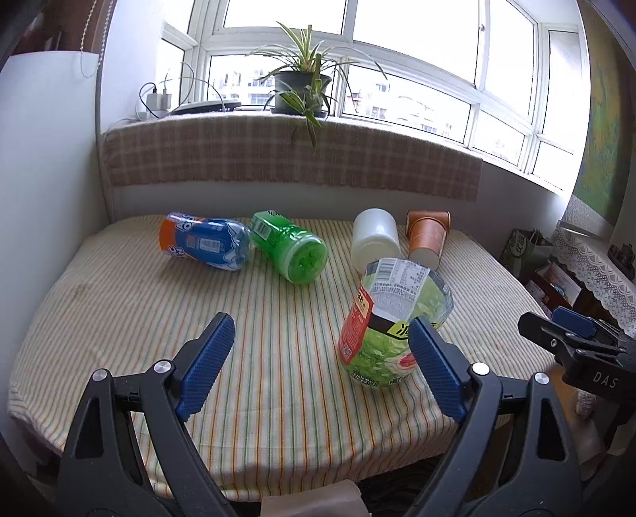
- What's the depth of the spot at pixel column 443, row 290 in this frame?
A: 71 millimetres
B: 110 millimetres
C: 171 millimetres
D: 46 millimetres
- C
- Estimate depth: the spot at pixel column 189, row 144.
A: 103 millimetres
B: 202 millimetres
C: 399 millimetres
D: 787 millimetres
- C
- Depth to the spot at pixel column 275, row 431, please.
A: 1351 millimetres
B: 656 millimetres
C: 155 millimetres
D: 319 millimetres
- C
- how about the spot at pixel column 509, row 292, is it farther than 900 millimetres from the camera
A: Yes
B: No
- B
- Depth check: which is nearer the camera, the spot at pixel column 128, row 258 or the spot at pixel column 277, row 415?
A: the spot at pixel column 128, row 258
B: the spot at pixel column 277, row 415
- B
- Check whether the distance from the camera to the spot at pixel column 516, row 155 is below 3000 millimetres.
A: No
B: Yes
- B
